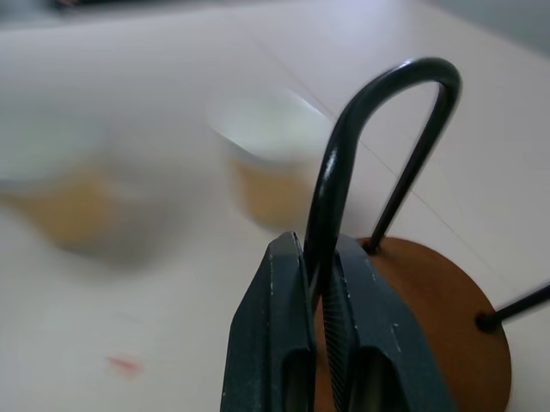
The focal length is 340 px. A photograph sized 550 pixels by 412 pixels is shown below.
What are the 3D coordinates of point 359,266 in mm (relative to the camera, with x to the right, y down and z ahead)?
(20, 13, 74)

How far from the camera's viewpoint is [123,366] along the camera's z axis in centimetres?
21.1

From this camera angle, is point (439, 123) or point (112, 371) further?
point (112, 371)

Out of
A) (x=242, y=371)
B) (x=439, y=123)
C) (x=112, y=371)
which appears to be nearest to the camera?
(x=242, y=371)

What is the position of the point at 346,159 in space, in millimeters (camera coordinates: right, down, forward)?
(16, -10, 72)

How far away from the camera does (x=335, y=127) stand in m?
0.075

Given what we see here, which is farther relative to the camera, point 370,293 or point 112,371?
point 112,371

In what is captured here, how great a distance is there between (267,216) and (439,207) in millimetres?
166

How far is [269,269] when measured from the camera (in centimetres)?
7.4

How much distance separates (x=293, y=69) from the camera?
0.497 m

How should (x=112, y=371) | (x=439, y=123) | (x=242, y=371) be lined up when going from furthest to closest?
(x=112, y=371) → (x=439, y=123) → (x=242, y=371)

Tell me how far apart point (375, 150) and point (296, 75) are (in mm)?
195

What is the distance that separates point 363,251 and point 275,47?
0.539 meters

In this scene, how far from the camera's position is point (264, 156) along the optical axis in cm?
23.2

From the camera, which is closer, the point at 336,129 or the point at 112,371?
the point at 336,129

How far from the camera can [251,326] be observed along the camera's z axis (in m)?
0.065

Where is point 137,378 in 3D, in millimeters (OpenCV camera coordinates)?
(-82, 106, 207)

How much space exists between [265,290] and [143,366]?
182 mm

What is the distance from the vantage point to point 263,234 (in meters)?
0.287

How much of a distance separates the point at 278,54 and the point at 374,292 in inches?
20.79

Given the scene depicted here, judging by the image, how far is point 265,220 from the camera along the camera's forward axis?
285mm

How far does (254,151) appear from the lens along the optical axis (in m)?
0.237
